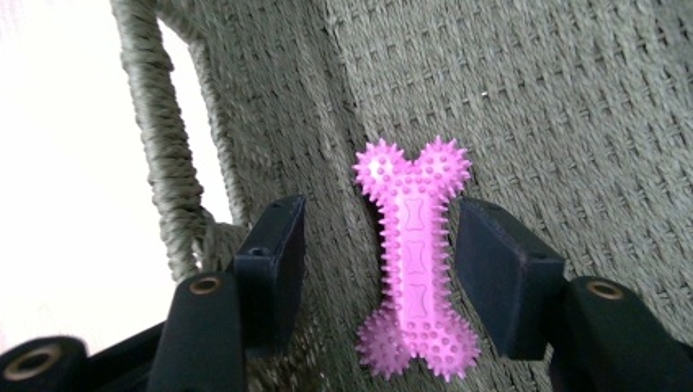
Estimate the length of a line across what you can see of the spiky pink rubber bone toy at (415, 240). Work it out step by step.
Actual span ~ 9.2 cm
Edges: (413, 161), (419, 357)
Apparent span = sqrt((419 - 413)**2 + (357 - 161)**2) = 196 px
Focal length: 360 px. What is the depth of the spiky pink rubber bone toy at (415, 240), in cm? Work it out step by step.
Distance = focal length * actual span / apparent span = 360 * 9.2 / 196 = 16.9 cm
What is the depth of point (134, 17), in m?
0.103
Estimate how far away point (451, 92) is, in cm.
19.9
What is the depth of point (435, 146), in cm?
17.3
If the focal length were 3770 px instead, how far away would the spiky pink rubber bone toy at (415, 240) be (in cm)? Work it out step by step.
Distance = focal length * actual span / apparent span = 3770 * 9.2 / 196 = 177.0 cm
